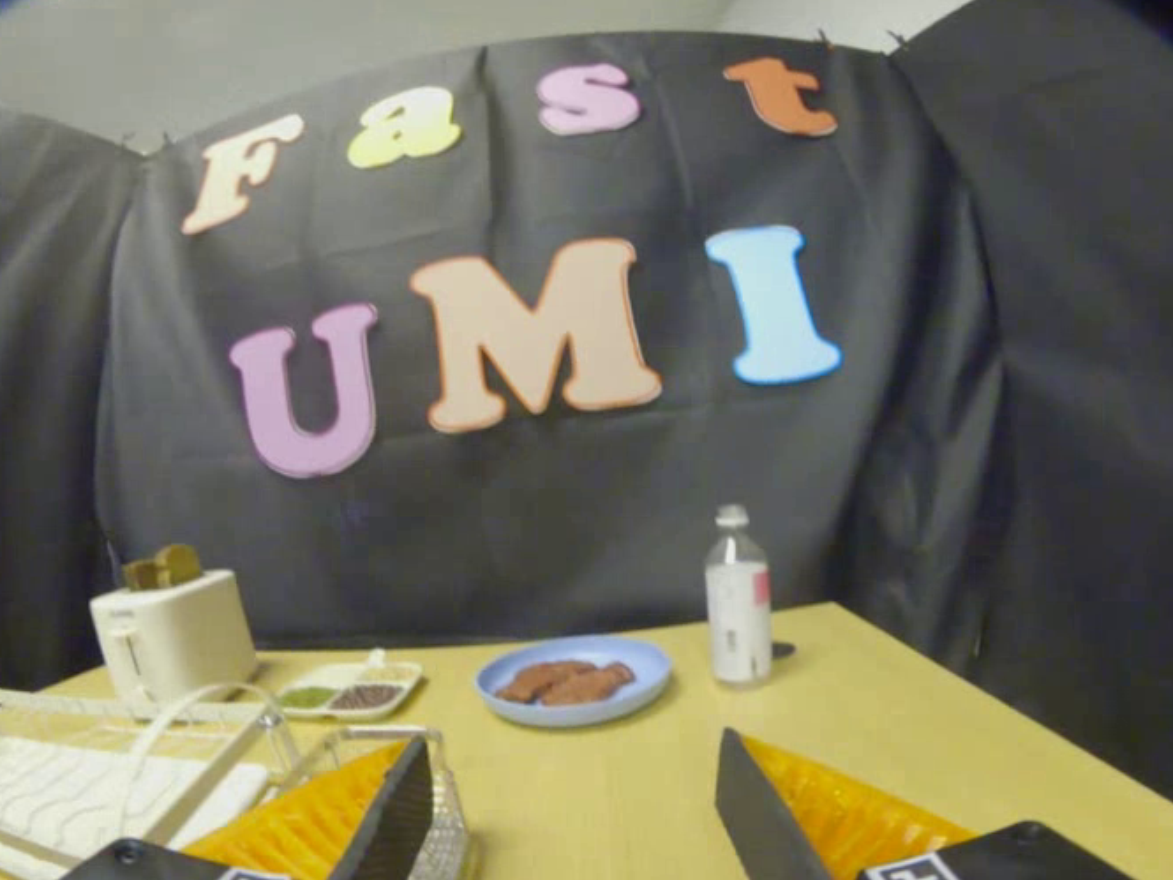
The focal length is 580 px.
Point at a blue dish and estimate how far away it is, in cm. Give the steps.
Position in the image: (602, 649)
Opposite edges: (479, 690), (669, 673)
Size in pixels = sqrt((669 - 479)^2 + (690 - 673)^2) = 191 px
Physical size ≈ 19.3 cm
Distance = focal length * physical size / size in pixels = 580 * 19.3 / 191 = 58.6 cm
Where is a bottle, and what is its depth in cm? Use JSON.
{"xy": [734, 558], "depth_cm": 50.7}
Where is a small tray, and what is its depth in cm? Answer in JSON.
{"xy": [350, 690], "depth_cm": 57.7}
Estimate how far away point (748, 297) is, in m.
0.792
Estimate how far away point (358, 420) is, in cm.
89.3
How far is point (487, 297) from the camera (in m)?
0.853
